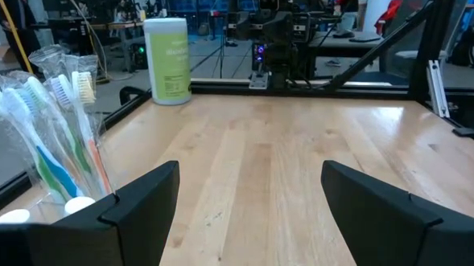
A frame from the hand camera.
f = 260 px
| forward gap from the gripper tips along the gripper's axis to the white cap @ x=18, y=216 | 5.9 cm |
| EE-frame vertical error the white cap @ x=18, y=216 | Down by 7.4 cm |
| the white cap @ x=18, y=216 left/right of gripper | Left |
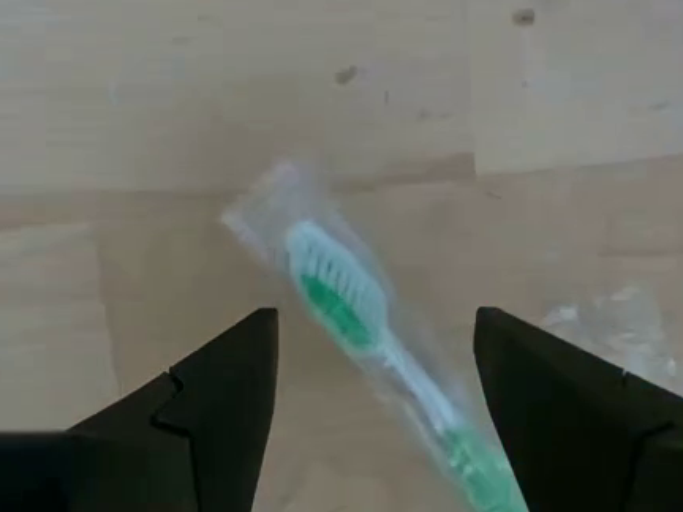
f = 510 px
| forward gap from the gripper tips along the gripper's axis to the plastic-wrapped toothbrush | 1.7 cm |
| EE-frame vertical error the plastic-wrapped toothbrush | Up by 1.8 cm |
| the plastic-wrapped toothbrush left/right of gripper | Left |
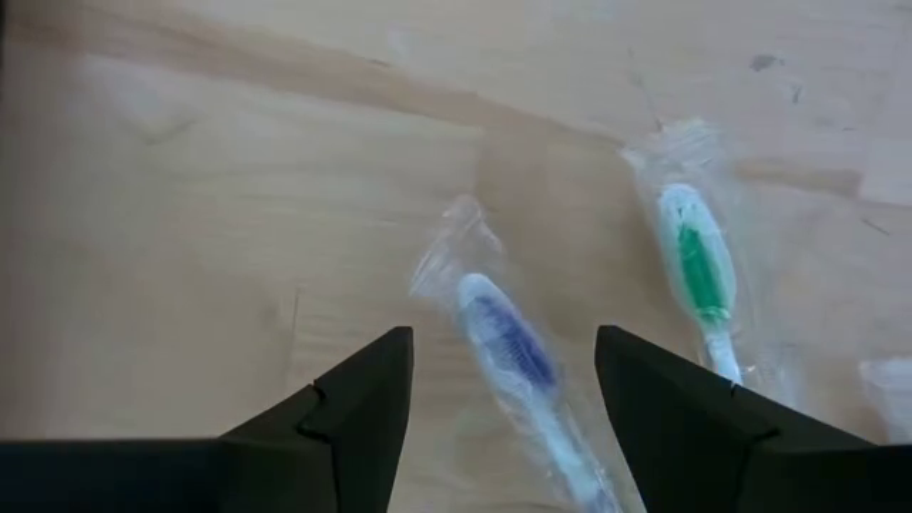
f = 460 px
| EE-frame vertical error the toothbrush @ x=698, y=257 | Up by 2.1 cm |
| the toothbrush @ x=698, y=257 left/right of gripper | Right |
